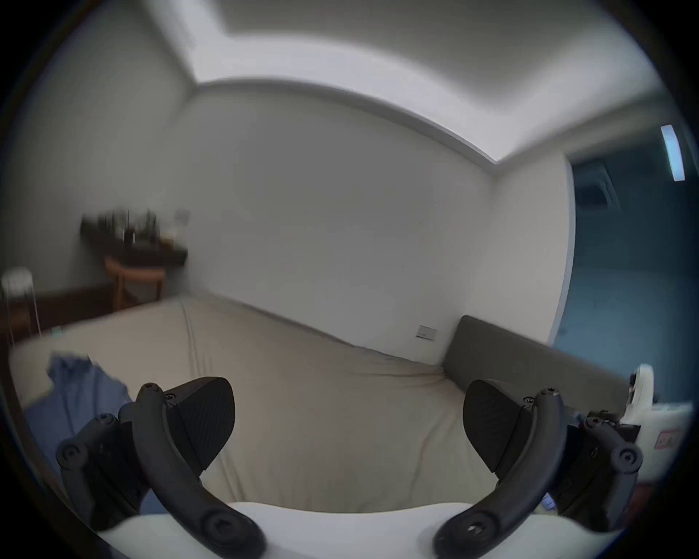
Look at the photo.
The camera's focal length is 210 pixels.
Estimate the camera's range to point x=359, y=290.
Around 148.3 centimetres
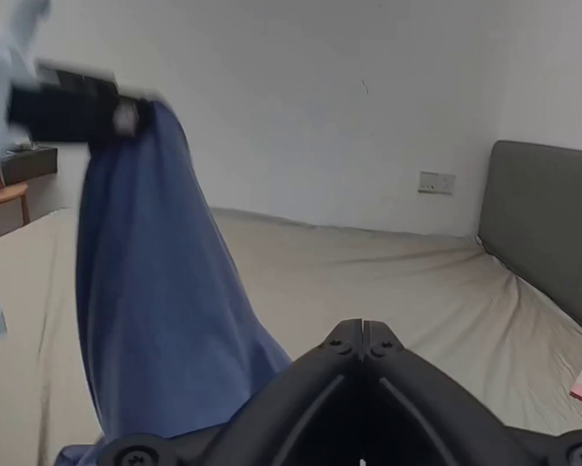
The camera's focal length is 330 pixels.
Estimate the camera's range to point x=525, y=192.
Around 101.4 centimetres
